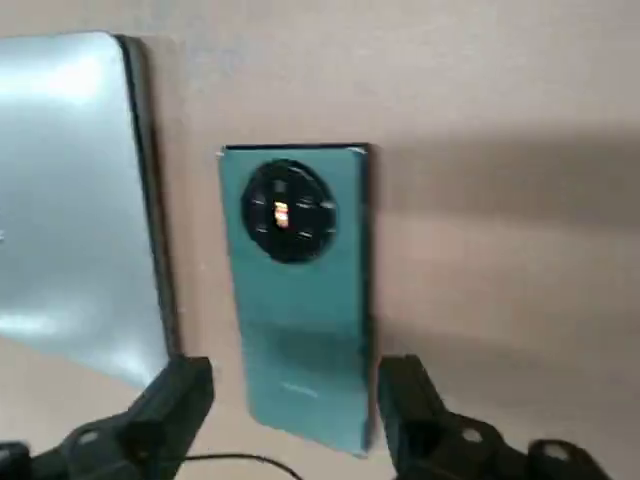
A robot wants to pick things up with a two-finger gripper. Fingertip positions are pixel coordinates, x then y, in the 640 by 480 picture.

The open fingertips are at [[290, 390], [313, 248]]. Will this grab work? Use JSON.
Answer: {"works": false, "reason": "too_narrow"}

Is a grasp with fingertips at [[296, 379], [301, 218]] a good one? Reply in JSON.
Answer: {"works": false, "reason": "too_narrow"}

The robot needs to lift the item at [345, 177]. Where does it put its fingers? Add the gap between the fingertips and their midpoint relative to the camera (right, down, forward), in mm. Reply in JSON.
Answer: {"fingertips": [[223, 297], [388, 315]], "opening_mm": 90, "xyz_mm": [-12, 31, 192]}

